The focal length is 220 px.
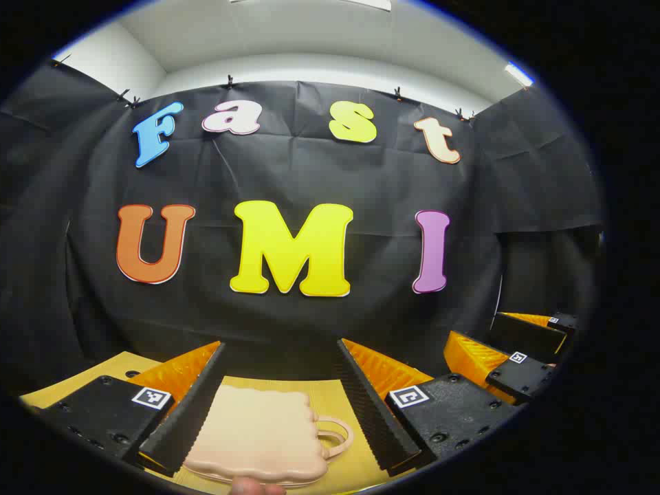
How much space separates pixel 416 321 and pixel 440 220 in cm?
39.0

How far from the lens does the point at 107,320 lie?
0.406m

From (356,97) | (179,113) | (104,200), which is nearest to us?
(104,200)

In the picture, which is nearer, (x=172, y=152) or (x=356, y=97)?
(x=172, y=152)

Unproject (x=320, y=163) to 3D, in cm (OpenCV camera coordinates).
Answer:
(-2.1, -29.4, 62.7)

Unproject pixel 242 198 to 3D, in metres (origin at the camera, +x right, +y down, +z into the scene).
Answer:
(-0.241, -0.159, 0.562)

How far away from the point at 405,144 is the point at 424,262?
1.634 ft

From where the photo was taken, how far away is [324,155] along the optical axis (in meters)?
0.635

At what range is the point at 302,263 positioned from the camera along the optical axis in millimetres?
578

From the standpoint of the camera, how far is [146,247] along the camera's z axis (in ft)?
1.575

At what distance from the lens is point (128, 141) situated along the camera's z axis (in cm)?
47.4

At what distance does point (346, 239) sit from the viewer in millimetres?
611

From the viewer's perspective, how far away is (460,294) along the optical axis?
0.692m

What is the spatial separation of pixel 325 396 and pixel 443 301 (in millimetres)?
515

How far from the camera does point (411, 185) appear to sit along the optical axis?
0.696 m

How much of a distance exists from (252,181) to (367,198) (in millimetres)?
345

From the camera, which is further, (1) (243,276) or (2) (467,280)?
(2) (467,280)

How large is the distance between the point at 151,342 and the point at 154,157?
0.724m

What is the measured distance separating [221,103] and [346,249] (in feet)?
2.524

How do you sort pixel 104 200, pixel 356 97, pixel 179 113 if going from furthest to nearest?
1. pixel 356 97
2. pixel 179 113
3. pixel 104 200

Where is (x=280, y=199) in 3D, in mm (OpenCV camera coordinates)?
(-136, -155, 585)

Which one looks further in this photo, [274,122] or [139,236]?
[274,122]

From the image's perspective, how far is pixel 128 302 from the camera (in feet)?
1.450
